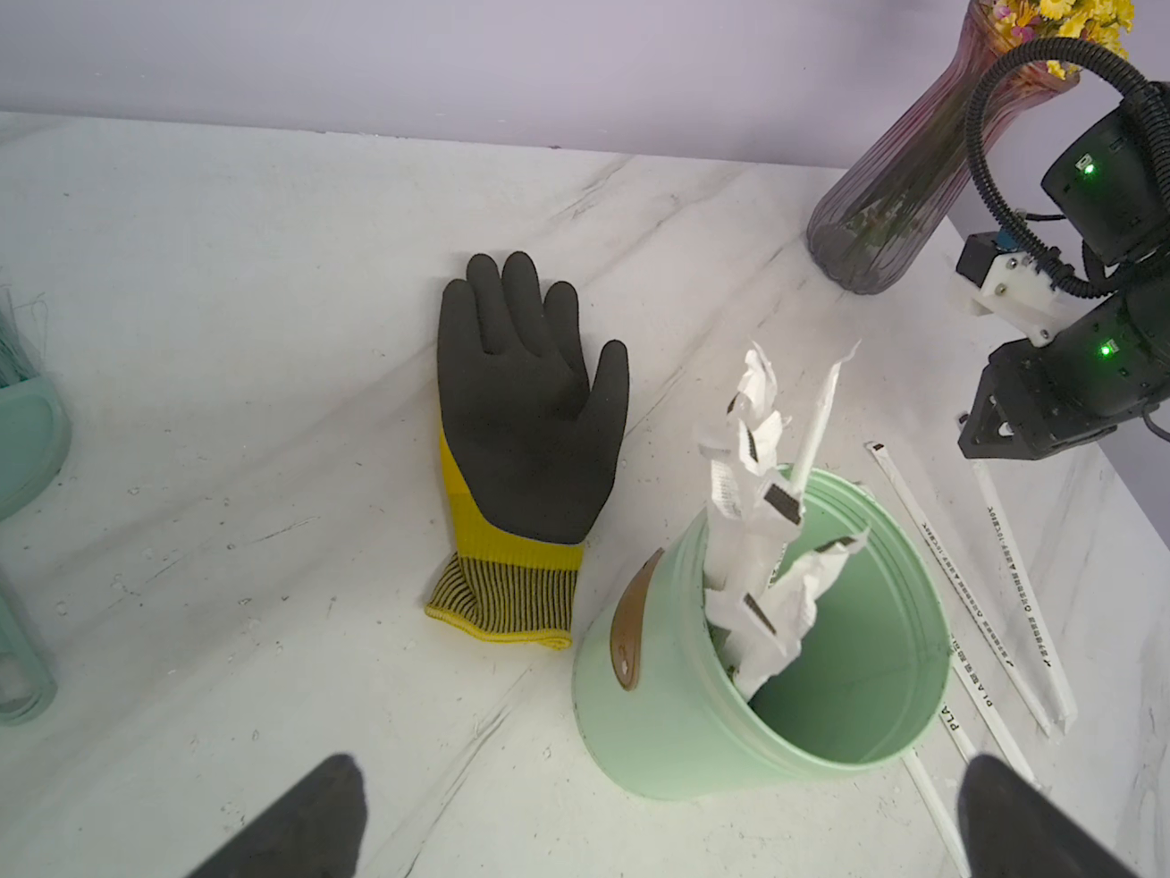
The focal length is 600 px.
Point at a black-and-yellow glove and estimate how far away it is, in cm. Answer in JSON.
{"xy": [532, 431], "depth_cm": 35.8}
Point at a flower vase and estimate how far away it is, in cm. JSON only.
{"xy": [877, 215], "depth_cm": 53.1}
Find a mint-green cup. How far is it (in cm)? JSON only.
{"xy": [675, 737], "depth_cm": 22.6}
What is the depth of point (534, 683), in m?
0.312
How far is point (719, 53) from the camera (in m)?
0.520
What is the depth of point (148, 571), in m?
0.269
